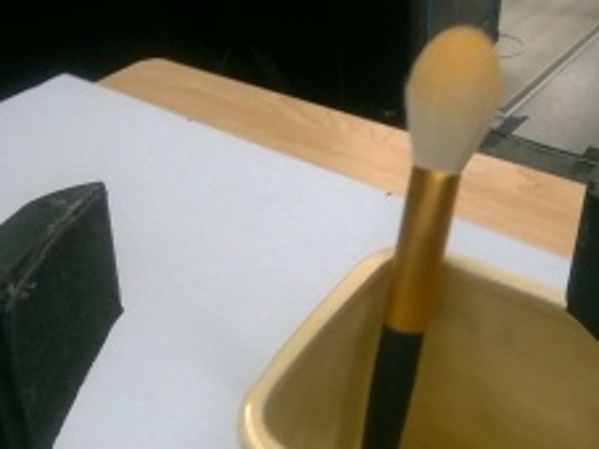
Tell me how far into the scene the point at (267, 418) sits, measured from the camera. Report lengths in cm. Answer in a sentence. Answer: The depth of the point at (267, 418) is 13.6 centimeters.
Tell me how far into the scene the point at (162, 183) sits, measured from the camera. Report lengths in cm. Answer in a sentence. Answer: The depth of the point at (162, 183) is 41.7 centimeters.
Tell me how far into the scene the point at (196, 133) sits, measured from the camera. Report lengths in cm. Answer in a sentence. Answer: The depth of the point at (196, 133) is 46.8 centimeters.
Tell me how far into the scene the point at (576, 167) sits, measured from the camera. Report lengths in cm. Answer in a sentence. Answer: The depth of the point at (576, 167) is 148.1 centimeters.
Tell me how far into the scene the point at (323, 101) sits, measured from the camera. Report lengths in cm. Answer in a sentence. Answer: The depth of the point at (323, 101) is 150.4 centimeters.
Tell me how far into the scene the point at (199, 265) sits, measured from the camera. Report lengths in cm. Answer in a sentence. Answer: The depth of the point at (199, 265) is 34.5 centimeters.
